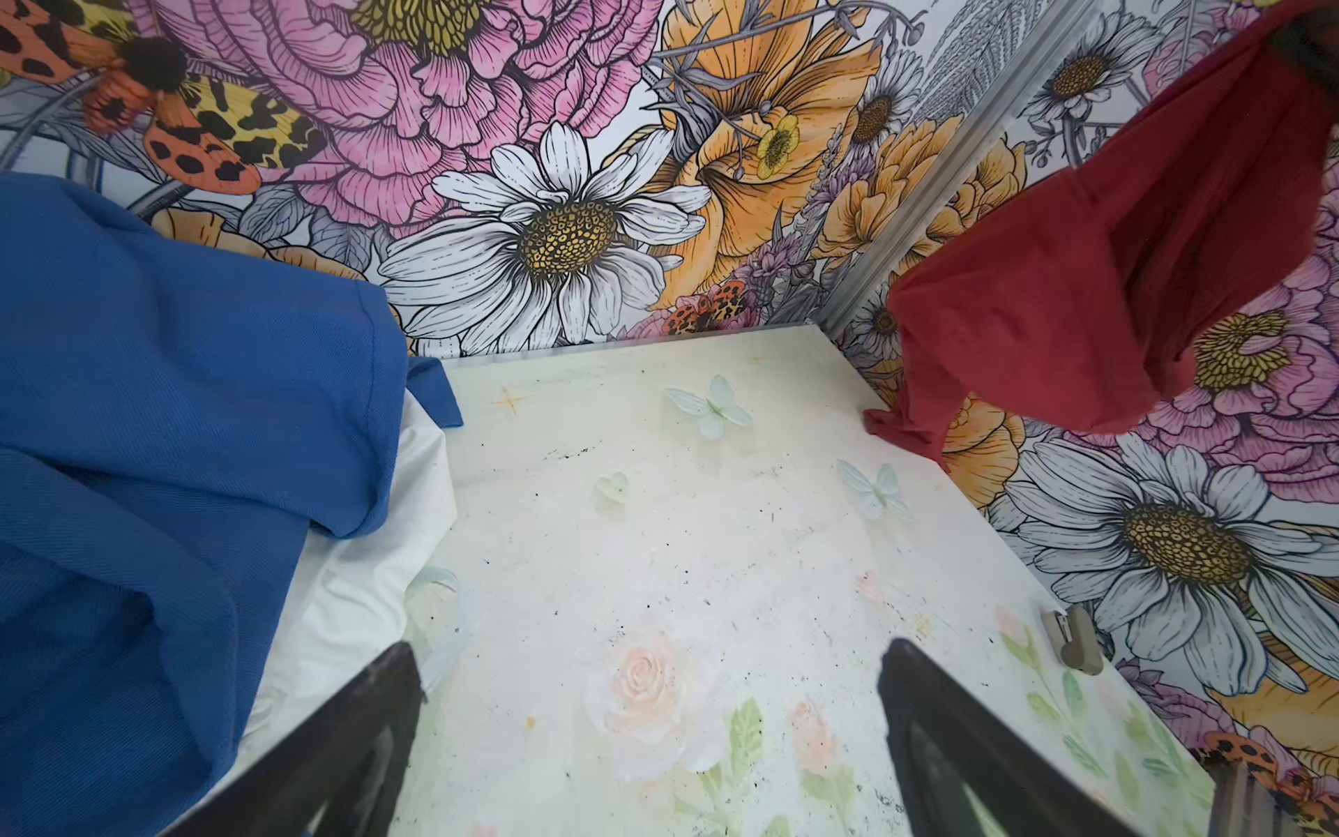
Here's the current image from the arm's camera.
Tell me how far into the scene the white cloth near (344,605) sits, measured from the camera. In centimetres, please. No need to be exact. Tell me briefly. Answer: 30 centimetres.
